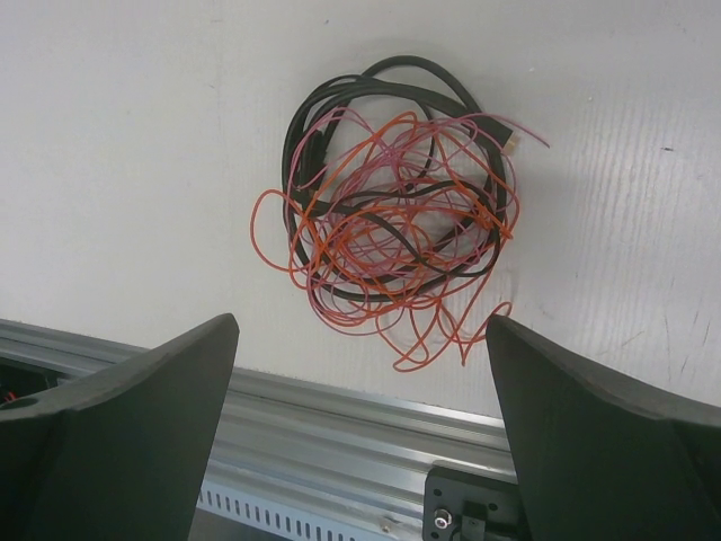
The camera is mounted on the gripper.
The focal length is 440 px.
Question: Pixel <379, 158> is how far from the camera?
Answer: about 0.283 meters

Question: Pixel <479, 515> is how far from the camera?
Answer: about 0.325 meters

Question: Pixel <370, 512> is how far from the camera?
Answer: about 0.363 meters

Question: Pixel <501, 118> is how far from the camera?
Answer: about 0.255 meters

